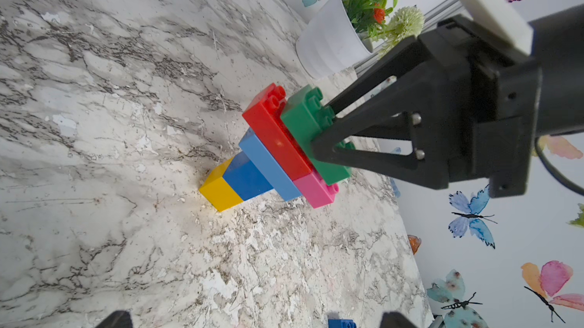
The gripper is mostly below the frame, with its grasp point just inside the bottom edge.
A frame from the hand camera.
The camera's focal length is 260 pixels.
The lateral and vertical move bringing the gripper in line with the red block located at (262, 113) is six millimetres to the right and forty-five millimetres up.
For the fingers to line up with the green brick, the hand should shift thirty-two millimetres to the right.
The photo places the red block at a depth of one hundred sixty-six millimetres.
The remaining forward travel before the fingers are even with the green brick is ninety-three millimetres.
